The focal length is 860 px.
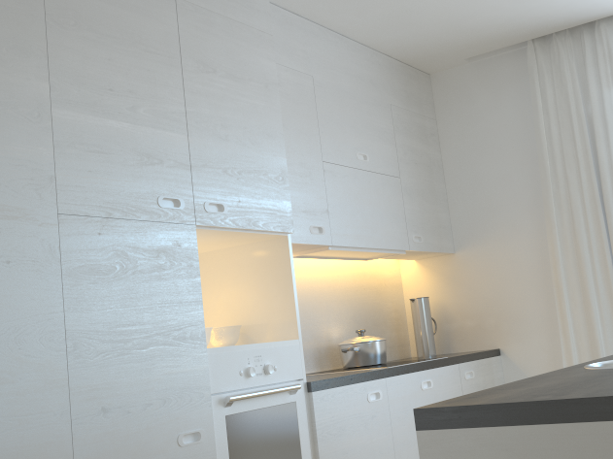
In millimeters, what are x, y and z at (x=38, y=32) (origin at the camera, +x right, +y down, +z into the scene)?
(-802, -591, 2574)

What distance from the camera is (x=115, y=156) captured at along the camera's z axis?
275 centimetres

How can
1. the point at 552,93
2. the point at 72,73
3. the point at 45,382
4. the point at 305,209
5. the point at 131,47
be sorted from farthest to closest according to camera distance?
the point at 552,93, the point at 305,209, the point at 131,47, the point at 72,73, the point at 45,382

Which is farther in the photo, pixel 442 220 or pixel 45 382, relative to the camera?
pixel 442 220

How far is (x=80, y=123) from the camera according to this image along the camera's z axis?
2.65 meters

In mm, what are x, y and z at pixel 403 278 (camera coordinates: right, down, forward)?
(619, 308, 5468)

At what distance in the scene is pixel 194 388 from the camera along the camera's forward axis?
2878 mm

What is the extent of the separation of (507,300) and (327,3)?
2.09m

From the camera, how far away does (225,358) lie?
10.1 ft

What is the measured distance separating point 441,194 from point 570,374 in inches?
128

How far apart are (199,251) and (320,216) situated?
655 millimetres

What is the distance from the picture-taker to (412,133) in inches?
200

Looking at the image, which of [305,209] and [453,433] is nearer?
[453,433]

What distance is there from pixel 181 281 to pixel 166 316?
142 millimetres

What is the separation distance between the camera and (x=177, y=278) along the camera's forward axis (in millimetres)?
2897

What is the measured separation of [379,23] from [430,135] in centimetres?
104

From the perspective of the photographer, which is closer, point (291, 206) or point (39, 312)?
point (39, 312)

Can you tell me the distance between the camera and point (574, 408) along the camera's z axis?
143cm

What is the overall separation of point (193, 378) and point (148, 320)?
276 millimetres

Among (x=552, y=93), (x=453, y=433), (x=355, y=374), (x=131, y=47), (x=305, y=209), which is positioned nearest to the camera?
(x=453, y=433)

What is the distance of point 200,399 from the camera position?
2.89 m

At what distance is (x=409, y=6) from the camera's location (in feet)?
14.0

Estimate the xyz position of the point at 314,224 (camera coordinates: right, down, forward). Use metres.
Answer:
(0.04, -0.02, 4.02)
